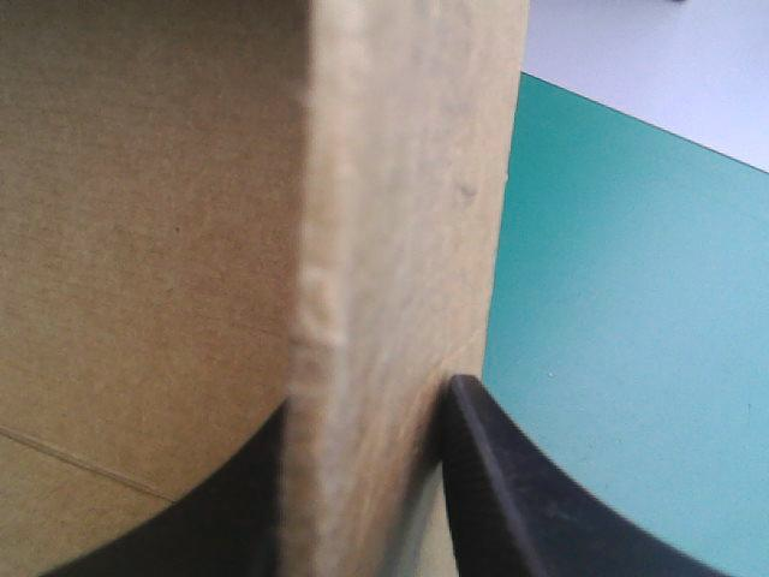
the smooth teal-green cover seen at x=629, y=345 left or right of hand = right
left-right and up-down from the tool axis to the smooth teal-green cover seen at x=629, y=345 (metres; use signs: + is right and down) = (0.19, 0.15)
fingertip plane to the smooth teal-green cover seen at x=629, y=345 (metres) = 0.31
